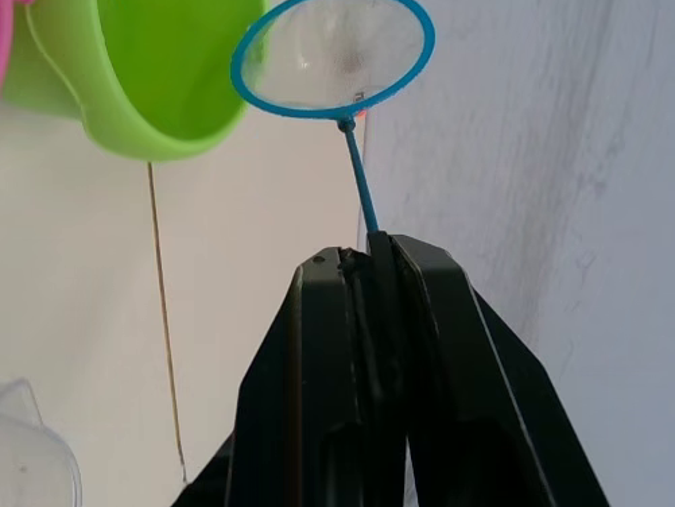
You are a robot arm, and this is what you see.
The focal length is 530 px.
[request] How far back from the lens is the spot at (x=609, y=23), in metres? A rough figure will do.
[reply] 0.49 metres
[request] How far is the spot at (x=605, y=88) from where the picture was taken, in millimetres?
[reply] 514 millimetres
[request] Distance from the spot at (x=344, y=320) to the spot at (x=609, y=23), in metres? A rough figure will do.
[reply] 0.54 metres
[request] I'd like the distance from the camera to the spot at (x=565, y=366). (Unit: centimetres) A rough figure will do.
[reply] 64 centimetres
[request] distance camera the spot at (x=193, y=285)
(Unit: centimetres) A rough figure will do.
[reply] 36 centimetres
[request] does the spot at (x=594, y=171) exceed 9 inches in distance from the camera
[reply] yep
